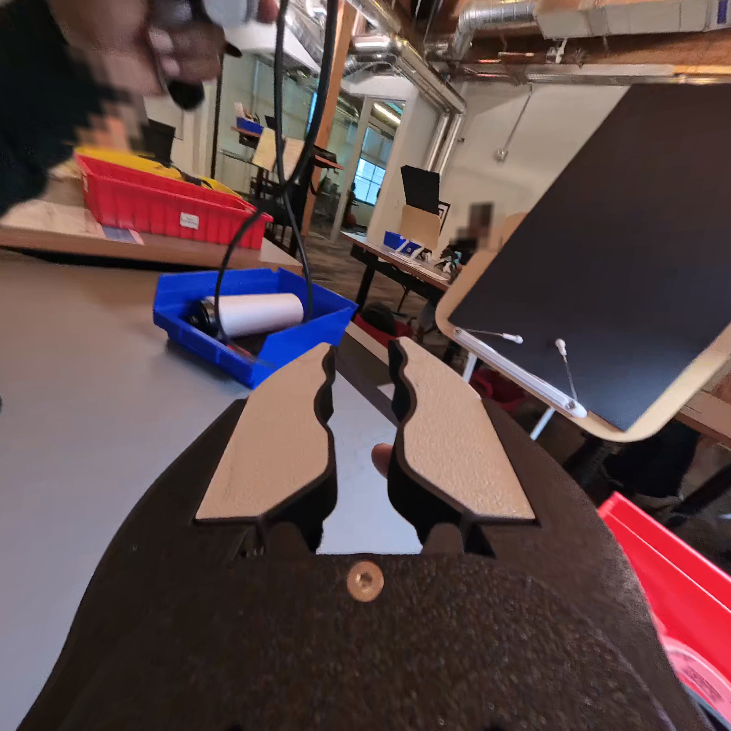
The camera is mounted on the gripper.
Is the small blue bin near (x=300, y=340) more remote from the camera than the red bin near (x=158, y=206)? Write 1 for yes and 0 for no.
Answer: 0
Do you think the white cylinder near (x=260, y=314) or the black board near (x=613, y=257) is closer to the camera?
Answer: black board
The spot at pixel (x=610, y=710) vs the grey table near (x=79, y=395): is the first one nearer the camera? Write 1 for yes and 0 for no.
Answer: 1
